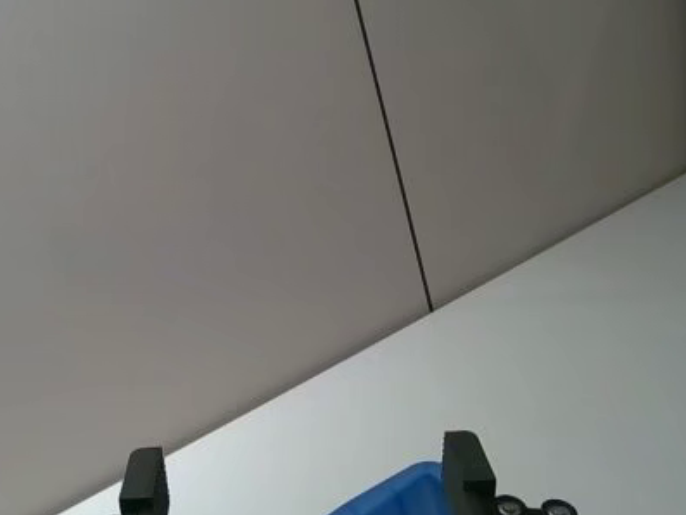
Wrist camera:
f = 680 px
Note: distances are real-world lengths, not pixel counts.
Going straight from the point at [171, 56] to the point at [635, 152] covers 52.2 centimeters.
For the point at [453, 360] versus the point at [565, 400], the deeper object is the point at [453, 360].
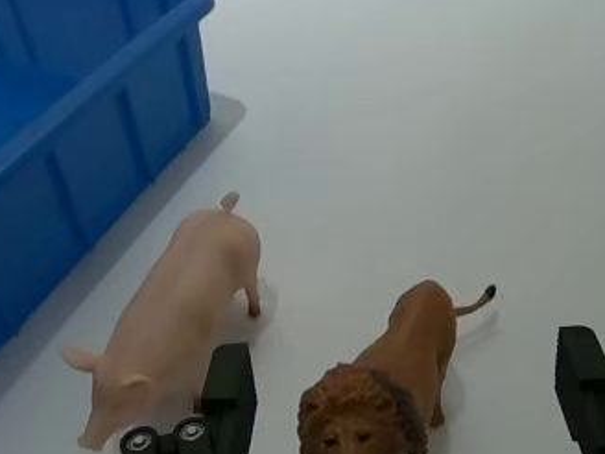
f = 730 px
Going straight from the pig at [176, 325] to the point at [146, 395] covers 2.3 centimeters.
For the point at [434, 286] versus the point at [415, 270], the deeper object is the point at [415, 270].
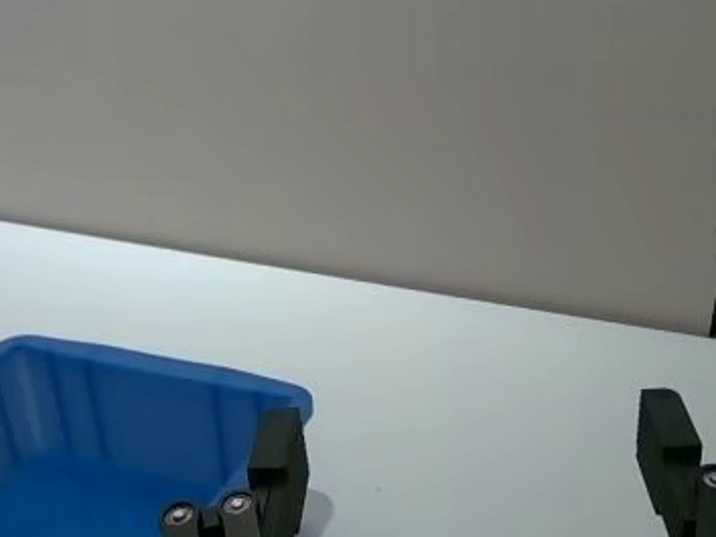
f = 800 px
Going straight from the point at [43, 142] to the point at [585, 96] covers 46.6 centimeters.
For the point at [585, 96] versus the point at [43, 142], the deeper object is the point at [43, 142].
